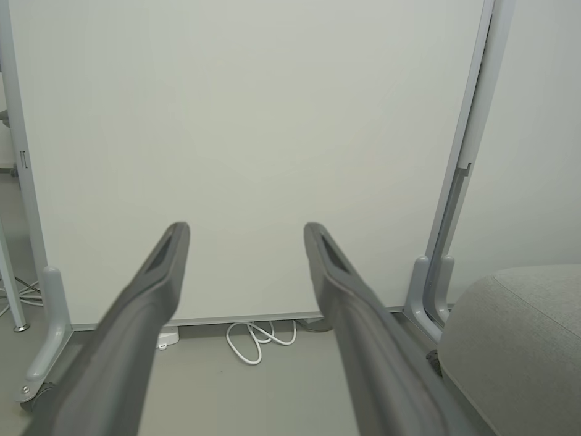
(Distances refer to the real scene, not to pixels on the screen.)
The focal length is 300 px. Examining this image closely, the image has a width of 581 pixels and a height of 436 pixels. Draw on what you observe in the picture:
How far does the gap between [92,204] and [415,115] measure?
0.77 m

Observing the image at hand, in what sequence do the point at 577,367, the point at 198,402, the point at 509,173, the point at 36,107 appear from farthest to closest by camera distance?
the point at 509,173, the point at 198,402, the point at 36,107, the point at 577,367

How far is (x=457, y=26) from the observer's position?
68.0 centimetres

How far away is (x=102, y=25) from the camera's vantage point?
0.52 meters

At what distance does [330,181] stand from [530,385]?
0.50m

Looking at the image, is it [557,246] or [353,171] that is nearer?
[353,171]

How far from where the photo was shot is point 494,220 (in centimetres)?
90.1

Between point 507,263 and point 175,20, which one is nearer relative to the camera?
point 175,20

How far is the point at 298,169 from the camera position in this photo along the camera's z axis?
2.326 ft

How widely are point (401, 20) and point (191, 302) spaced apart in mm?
816

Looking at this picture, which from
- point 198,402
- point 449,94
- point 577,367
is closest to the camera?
point 577,367

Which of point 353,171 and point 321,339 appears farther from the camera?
point 321,339

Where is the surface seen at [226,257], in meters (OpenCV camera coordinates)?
(-0.160, 0.100, 0.746)

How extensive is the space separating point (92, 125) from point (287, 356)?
2.381ft

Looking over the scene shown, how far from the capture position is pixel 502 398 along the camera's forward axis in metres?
0.53

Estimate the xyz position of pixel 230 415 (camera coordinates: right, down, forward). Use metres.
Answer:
(-0.127, 0.420, 0.634)

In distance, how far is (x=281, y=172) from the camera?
0.70m

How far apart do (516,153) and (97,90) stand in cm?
101.1

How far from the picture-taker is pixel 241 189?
27.30 inches

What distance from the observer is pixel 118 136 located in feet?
1.93

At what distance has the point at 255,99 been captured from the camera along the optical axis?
63.1 cm

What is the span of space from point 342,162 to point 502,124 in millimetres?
423

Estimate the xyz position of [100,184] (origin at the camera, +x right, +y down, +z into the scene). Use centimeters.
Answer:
(-41.2, -7.3, 61.3)
